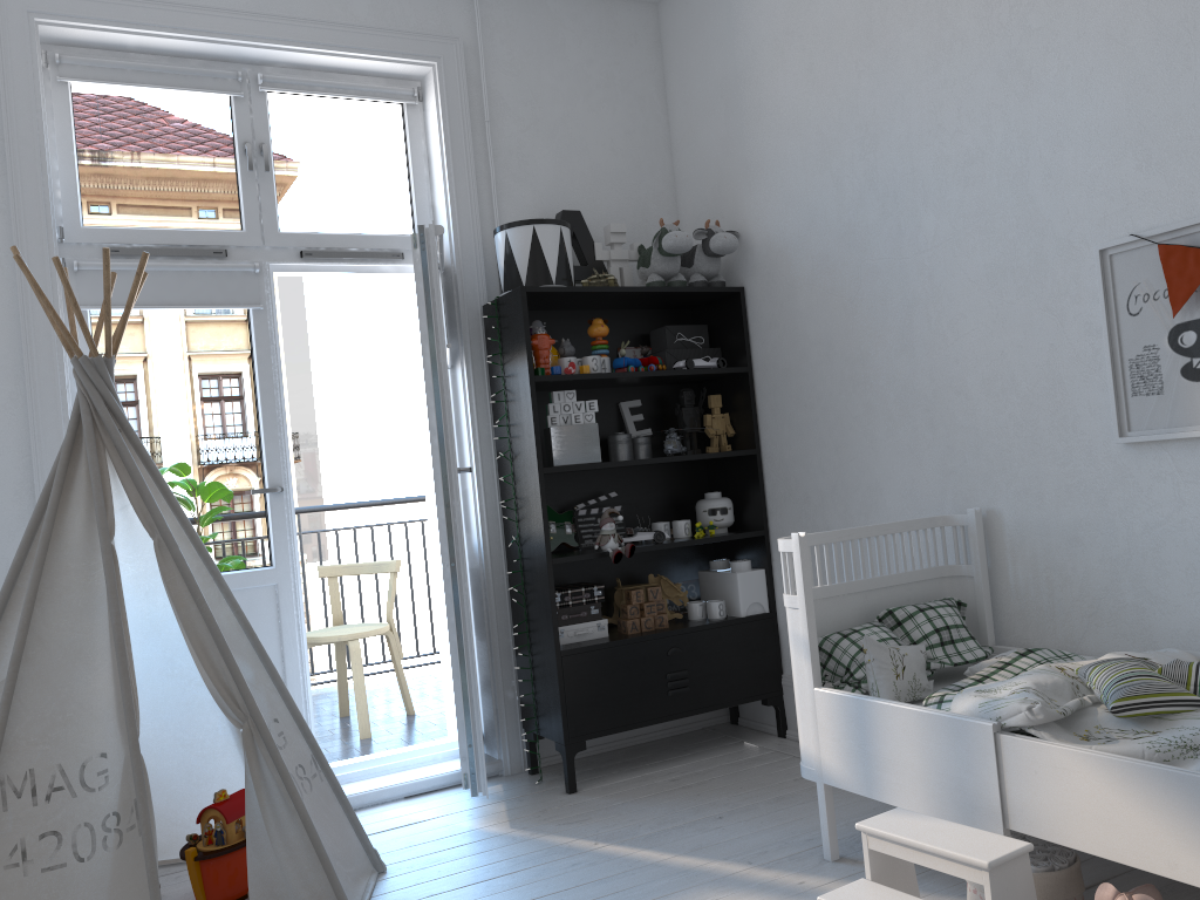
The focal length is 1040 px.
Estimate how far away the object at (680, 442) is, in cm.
384.3
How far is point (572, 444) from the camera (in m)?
3.543
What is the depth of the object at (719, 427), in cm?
393.4
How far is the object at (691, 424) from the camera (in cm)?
395.3
